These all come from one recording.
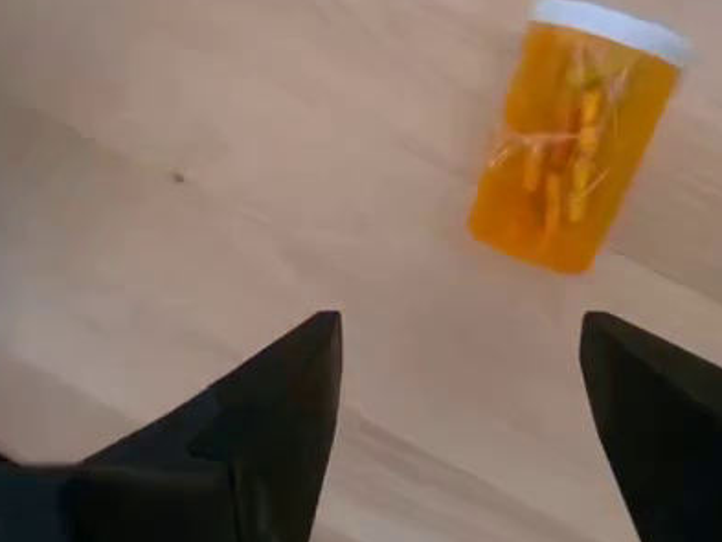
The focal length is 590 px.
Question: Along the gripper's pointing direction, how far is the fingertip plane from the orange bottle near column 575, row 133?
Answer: 2.3 inches

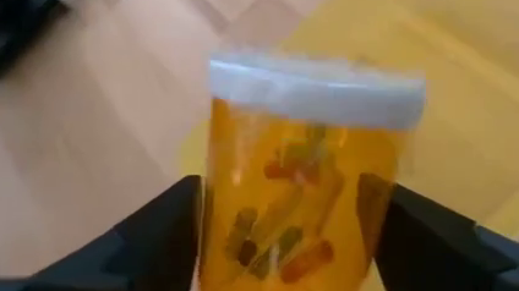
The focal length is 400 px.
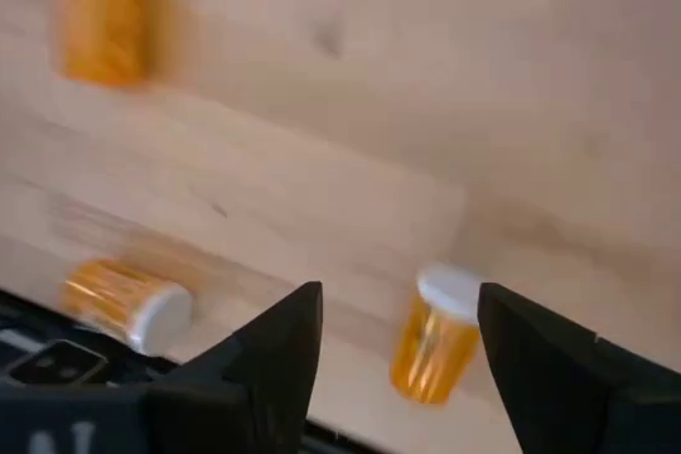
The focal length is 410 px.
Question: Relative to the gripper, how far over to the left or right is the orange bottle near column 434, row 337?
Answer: right 1.0 inches

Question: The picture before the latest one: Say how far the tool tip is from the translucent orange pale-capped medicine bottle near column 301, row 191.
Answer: 1.1 inches

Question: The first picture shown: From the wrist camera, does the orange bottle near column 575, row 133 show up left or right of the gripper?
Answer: right

